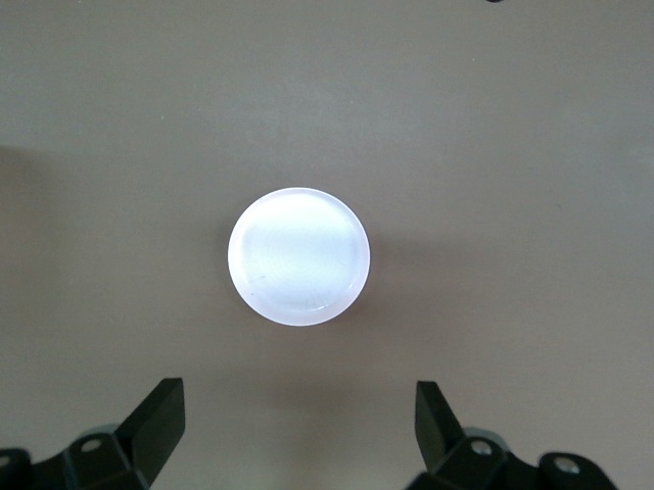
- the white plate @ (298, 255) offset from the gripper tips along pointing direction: 37.0cm
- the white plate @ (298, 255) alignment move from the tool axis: 2.7cm left, 0.5cm up
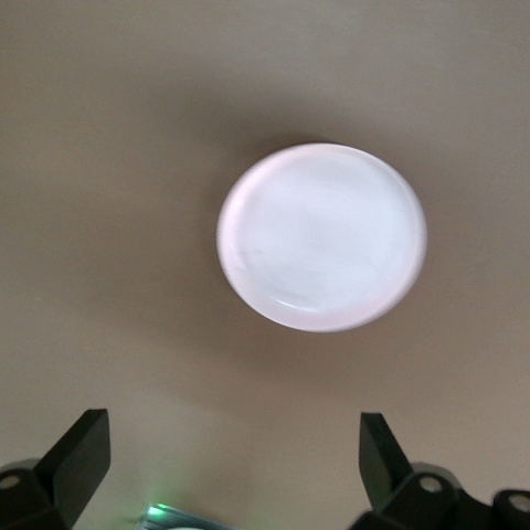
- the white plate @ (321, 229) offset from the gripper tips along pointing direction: 24.9cm
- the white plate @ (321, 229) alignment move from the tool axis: 6.5cm right, 6.7cm up
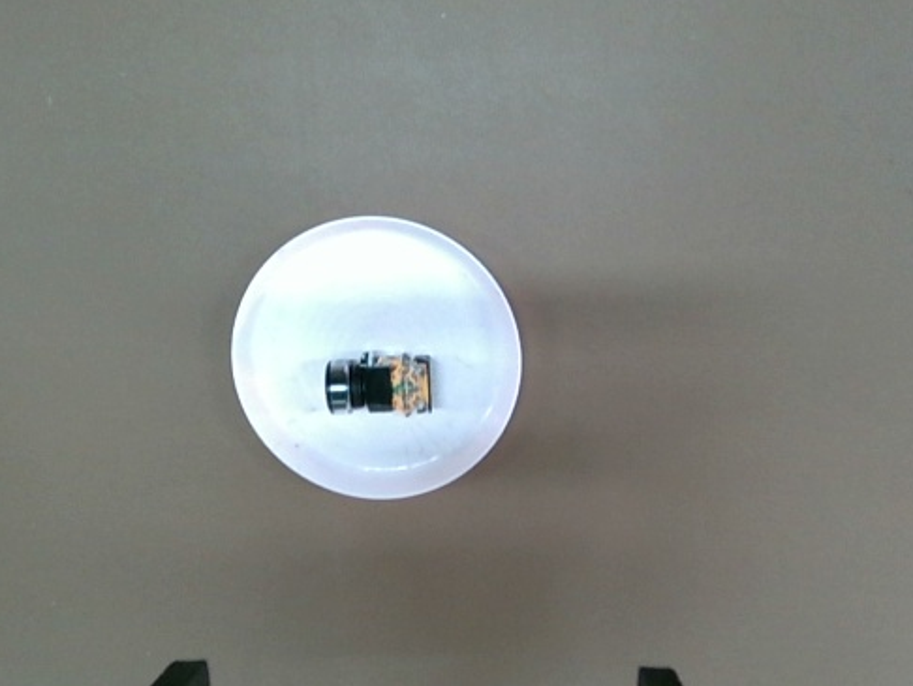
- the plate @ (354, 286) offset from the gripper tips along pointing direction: 31.7cm
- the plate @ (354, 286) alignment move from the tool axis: 6.6cm left, 10.9cm up
